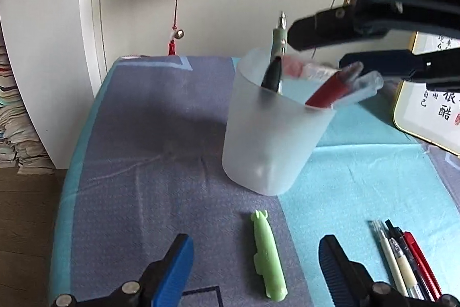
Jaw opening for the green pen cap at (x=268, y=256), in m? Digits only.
0.018

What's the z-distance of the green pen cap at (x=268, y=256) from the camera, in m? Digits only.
0.162

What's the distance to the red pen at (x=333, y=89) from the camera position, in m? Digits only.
0.117

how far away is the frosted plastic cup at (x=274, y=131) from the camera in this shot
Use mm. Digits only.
149

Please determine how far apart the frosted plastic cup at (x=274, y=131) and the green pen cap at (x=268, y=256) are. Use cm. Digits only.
8.3

